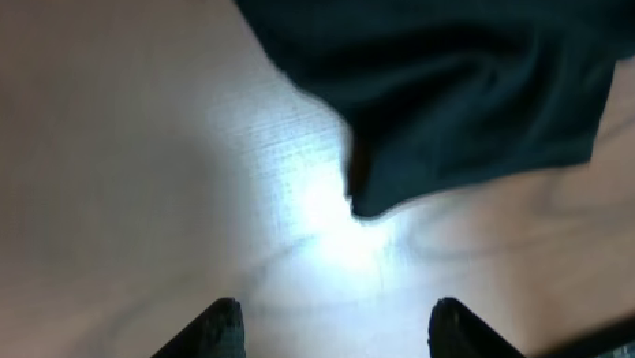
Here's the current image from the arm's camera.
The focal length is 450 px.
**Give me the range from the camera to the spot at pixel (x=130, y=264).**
0.248 metres.

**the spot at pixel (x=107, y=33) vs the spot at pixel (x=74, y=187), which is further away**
The spot at pixel (x=74, y=187), I'd say.

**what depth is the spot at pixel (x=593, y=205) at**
Its depth is about 0.302 metres.

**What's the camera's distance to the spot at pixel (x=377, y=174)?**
Depth: 0.244 metres.

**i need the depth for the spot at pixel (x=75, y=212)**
Maybe 0.228 metres.

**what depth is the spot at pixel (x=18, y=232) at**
About 0.227 metres from the camera.

